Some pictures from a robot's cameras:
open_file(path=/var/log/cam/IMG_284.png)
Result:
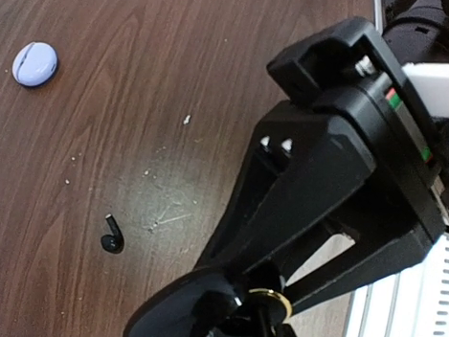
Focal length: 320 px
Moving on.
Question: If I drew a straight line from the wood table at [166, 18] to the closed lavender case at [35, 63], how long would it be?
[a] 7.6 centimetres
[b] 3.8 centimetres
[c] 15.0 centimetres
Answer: [c] 15.0 centimetres

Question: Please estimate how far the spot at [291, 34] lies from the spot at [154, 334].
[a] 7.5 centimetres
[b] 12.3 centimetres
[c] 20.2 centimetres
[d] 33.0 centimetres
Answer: [d] 33.0 centimetres

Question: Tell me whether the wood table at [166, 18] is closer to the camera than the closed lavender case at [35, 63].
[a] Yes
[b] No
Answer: [b] No

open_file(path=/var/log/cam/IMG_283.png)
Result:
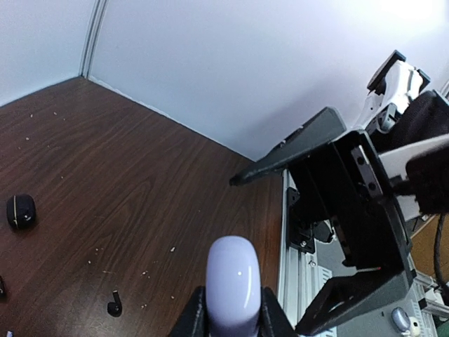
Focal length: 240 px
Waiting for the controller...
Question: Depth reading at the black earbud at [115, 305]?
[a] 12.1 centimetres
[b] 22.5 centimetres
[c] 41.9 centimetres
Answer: [b] 22.5 centimetres

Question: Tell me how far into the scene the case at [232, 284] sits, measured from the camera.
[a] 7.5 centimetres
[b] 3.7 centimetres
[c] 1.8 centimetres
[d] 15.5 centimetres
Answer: [a] 7.5 centimetres

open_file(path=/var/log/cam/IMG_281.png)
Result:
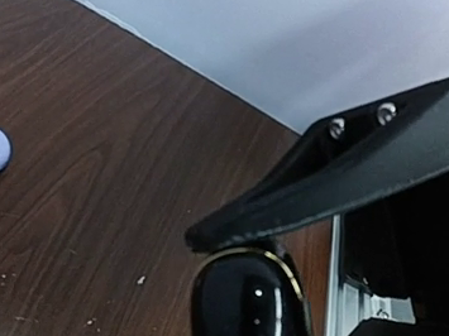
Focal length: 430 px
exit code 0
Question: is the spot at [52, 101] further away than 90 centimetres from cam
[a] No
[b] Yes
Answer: [a] No

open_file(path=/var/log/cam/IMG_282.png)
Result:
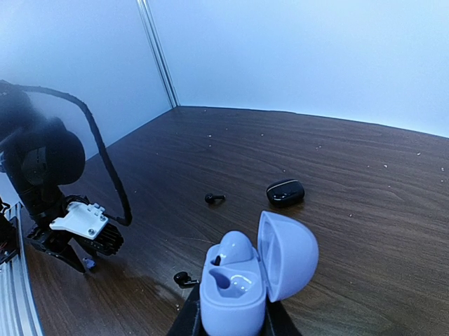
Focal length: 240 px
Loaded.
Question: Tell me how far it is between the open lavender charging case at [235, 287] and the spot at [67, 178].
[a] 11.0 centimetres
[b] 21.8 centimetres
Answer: [b] 21.8 centimetres

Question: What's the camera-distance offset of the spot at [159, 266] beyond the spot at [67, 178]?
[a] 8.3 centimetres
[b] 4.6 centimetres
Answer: [a] 8.3 centimetres

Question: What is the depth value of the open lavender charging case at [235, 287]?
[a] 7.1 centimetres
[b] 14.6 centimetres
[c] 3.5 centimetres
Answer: [a] 7.1 centimetres

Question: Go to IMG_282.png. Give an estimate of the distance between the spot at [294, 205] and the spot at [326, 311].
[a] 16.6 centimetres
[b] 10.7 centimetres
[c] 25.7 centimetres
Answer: [a] 16.6 centimetres

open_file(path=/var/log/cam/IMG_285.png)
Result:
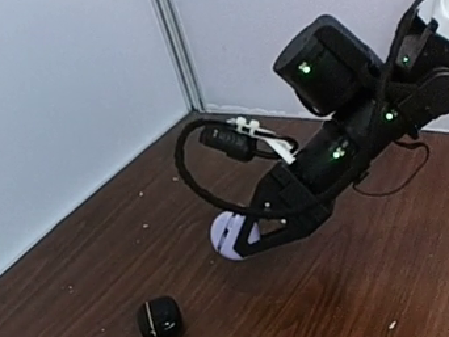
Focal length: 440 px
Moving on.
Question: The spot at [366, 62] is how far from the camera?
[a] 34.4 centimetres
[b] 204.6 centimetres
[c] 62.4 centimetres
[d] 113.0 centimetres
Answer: [a] 34.4 centimetres

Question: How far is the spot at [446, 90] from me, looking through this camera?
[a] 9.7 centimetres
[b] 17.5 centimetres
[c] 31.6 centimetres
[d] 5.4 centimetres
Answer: [c] 31.6 centimetres

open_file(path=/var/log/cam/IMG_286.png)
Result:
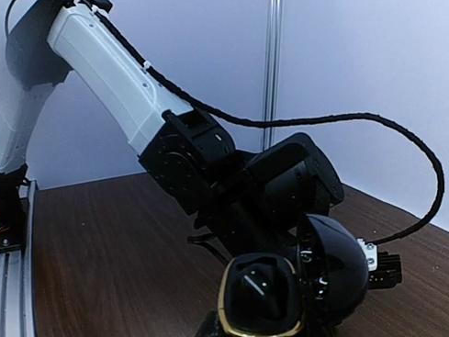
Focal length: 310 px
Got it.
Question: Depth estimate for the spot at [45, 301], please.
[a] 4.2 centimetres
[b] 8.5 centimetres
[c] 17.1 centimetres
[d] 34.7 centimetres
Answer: [d] 34.7 centimetres

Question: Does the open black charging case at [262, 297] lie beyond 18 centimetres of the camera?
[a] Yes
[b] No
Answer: [b] No

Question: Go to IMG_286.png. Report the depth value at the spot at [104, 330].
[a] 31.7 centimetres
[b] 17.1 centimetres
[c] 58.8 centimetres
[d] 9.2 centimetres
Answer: [a] 31.7 centimetres

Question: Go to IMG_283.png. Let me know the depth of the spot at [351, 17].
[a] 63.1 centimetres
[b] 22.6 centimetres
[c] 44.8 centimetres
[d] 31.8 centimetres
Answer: [c] 44.8 centimetres

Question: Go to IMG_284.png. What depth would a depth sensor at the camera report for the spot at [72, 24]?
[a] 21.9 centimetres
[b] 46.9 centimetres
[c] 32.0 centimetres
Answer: [c] 32.0 centimetres

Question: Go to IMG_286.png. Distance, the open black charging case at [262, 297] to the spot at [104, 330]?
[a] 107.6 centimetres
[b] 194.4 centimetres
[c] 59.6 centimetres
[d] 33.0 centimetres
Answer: [d] 33.0 centimetres

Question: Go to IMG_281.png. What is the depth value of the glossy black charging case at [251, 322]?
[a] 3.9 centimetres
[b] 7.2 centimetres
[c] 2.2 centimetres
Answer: [b] 7.2 centimetres

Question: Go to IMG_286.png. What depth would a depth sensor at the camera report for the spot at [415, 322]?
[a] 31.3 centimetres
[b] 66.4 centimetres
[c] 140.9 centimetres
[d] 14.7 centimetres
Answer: [a] 31.3 centimetres

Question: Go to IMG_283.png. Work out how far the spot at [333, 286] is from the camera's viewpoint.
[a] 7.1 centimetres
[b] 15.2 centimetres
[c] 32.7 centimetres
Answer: [b] 15.2 centimetres

